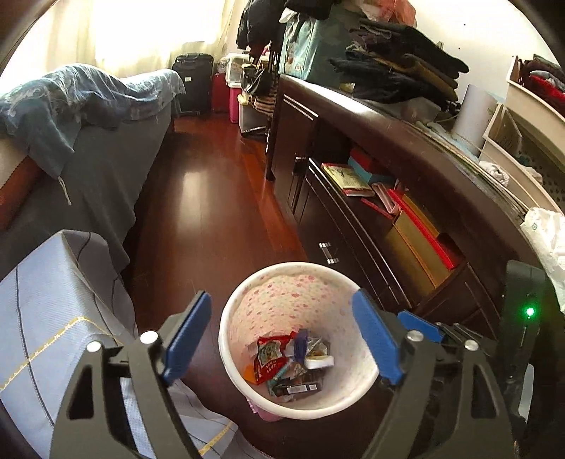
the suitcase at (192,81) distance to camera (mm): 1708
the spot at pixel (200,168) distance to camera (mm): 1266
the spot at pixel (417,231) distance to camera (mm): 485
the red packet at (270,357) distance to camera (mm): 394
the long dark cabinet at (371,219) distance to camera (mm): 556
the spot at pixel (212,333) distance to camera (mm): 604
